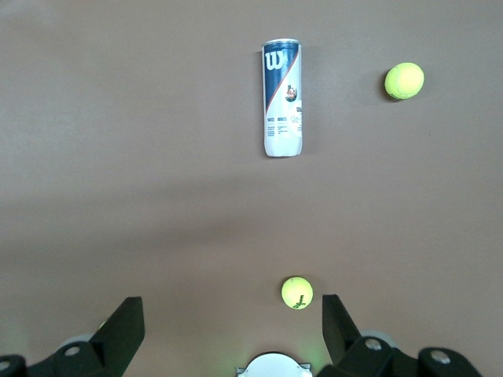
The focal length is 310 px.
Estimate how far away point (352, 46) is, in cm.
59.5
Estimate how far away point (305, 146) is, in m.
0.640
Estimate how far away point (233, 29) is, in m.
0.599
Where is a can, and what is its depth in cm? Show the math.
Position in the image: (281, 56)
Opposite edges: (281, 38), (284, 156)
Span in the image = sqrt((284 - 281)**2 + (156 - 38)**2) = 118 px
Real span ~ 21.0 cm
Distance from the camera = focal length * real span / span in the image = 310 * 21.0 / 118 = 55.2 cm
